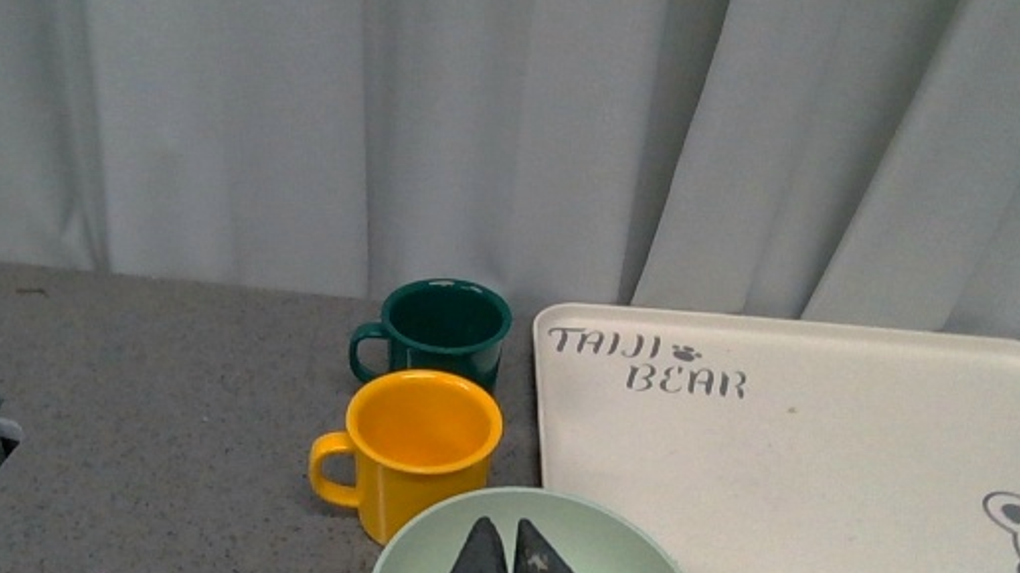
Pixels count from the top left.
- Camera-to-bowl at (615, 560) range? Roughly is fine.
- 350 mm or so.
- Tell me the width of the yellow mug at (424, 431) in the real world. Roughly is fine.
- It measures about 87 mm.
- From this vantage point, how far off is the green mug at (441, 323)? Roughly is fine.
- Roughly 489 mm.
